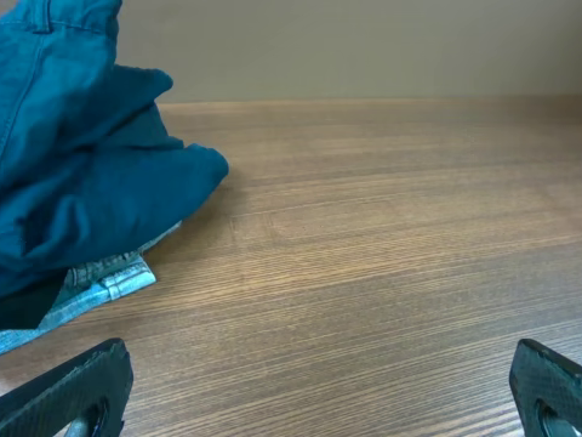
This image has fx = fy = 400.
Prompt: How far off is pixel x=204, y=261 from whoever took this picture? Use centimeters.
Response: Close to 33.6 cm.

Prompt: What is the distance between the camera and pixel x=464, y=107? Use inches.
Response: Roughly 25.7 in from the viewpoint.

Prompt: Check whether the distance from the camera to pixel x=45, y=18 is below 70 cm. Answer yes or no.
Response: yes

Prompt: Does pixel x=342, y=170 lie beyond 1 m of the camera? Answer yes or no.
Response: no

